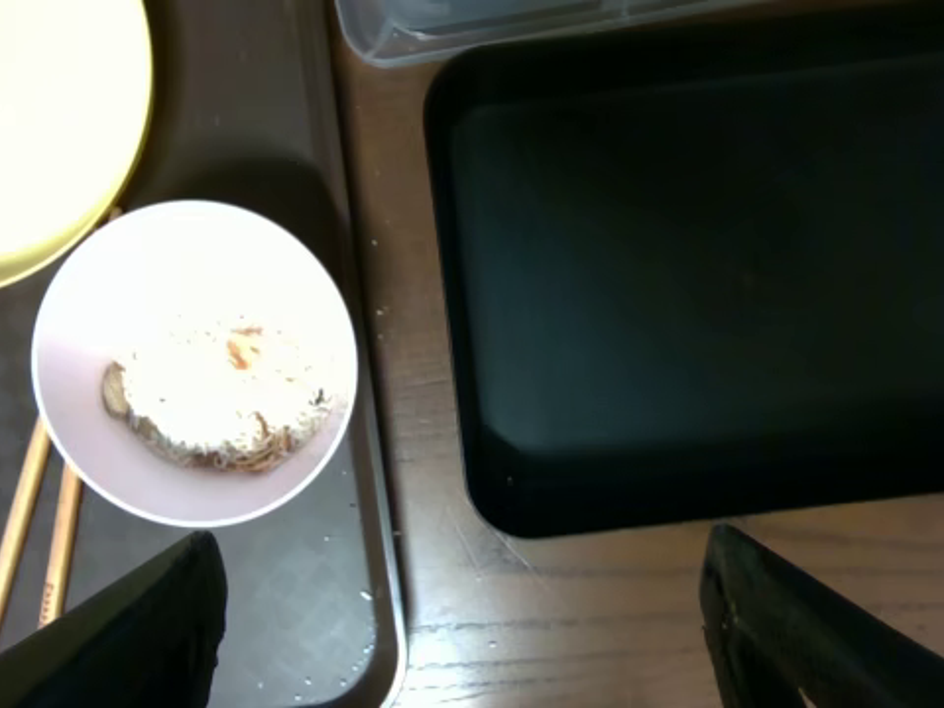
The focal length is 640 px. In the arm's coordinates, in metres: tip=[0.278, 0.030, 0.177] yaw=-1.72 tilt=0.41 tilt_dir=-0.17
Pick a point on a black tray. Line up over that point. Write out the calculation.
Black tray: at (756, 286)
Where the gripper would land: (449, 423)
Error right in the picture ≈ 0.134 m
Error up in the picture ≈ 0.061 m
Picture right, in the arm's axes = (cos(yaw), sin(yaw)) = (cos(-1.72), sin(-1.72)) = (-0.149, -0.989)
Picture up, in the arm's axes = (-sin(yaw), cos(yaw)) = (0.989, -0.149)
Move = error right × picture right + error up × picture up = 0.134 × (-0.149, -0.989) + 0.061 × (0.989, -0.149) = (0.040, -0.142) m
Goal = tip + move = (0.278, 0.030) + (0.040, -0.142) = (0.318, -0.112) m
Distance to move = √(0.040² + (-0.142)²) = 0.148 m
Lined up before moving (within 0.02 m)? 0.148 ≥ 0.02, so no
